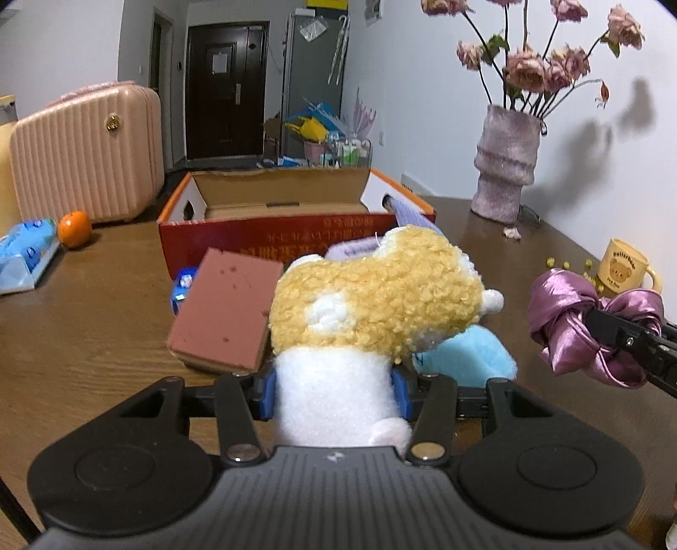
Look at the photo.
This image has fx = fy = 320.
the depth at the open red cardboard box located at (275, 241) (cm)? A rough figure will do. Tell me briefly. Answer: Roughly 34 centimetres from the viewpoint.
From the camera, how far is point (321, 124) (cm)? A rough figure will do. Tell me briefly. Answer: Roughly 238 centimetres.
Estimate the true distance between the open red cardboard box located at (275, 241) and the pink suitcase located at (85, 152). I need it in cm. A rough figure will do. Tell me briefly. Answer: Around 38 centimetres, point to point.
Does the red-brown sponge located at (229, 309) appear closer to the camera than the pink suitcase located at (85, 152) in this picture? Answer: yes
